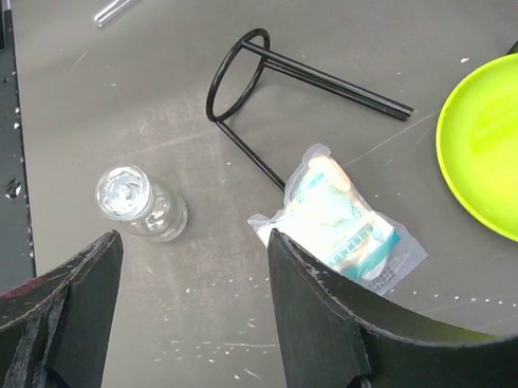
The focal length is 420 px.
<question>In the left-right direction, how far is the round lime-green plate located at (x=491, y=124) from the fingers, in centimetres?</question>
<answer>Right by 22.4 centimetres</answer>
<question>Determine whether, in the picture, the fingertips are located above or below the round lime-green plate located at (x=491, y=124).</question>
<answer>Below</answer>
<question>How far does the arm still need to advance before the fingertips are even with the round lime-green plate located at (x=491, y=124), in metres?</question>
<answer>About 0.159 metres</answer>
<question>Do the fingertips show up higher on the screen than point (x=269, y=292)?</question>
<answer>Yes</answer>
